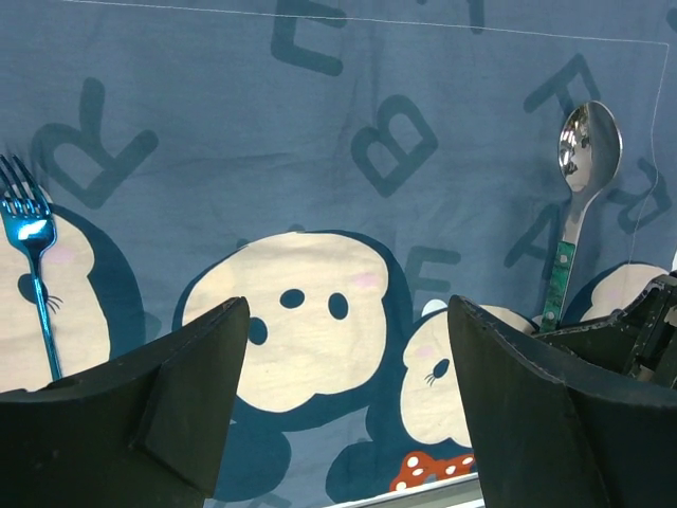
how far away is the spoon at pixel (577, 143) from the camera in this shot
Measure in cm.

about 29.9 centimetres

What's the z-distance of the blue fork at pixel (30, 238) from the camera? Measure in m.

about 0.227 metres

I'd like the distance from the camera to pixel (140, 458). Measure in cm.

about 7.4 centimetres

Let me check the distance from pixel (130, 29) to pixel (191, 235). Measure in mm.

about 113 millimetres

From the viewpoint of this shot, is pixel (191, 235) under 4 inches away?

no

